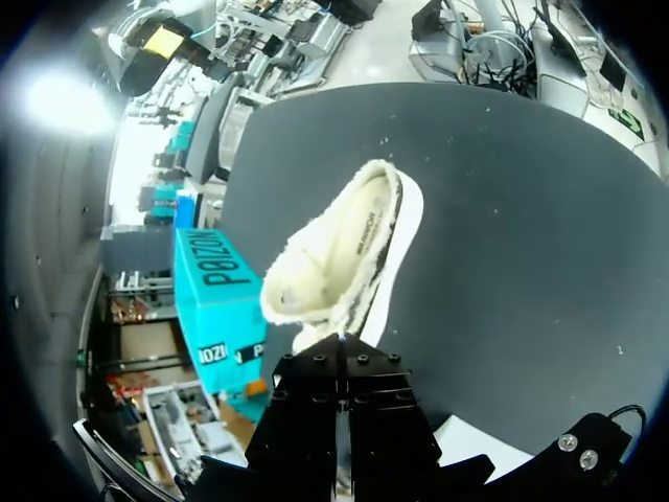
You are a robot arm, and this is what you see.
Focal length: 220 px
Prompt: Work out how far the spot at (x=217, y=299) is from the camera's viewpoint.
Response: About 34.1 centimetres from the camera.

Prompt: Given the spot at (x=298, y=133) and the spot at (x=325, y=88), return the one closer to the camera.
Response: The spot at (x=298, y=133) is closer.

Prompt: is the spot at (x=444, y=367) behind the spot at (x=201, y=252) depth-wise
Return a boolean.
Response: False

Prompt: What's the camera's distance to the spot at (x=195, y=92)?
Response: 250.7 centimetres, roughly.

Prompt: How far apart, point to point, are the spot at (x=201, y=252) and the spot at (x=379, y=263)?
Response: About 46.7 centimetres, straight-line.

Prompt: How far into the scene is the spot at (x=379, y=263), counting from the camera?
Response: Looks like 18.8 centimetres.

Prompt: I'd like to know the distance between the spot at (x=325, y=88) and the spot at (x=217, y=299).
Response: roughly 174.1 centimetres

